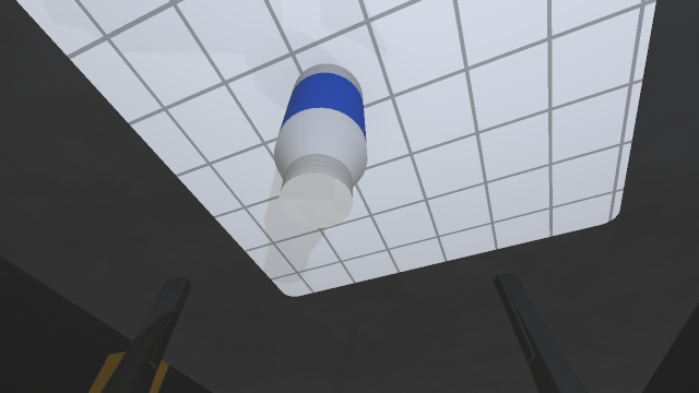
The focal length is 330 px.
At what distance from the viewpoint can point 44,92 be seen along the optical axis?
20.9cm

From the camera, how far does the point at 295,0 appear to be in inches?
6.95

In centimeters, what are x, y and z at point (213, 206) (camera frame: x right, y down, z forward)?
(-11.1, 0.8, 27.1)

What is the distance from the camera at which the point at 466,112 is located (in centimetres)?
21.8

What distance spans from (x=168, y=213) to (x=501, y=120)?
265 millimetres

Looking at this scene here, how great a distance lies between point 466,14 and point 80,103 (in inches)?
9.51

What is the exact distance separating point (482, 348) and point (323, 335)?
207 mm

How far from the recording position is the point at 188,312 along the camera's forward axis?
375mm

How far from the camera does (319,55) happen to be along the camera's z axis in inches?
7.66

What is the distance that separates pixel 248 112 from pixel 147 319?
0.15 meters

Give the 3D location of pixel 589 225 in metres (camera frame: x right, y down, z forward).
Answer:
(0.205, 0.025, 0.286)

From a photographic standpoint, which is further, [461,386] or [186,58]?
[461,386]

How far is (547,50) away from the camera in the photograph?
0.19 metres

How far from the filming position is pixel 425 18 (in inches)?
7.16

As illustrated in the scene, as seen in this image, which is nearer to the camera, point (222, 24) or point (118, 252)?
point (222, 24)

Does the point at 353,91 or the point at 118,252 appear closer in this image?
the point at 353,91

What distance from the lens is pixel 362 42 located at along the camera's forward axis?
0.19m
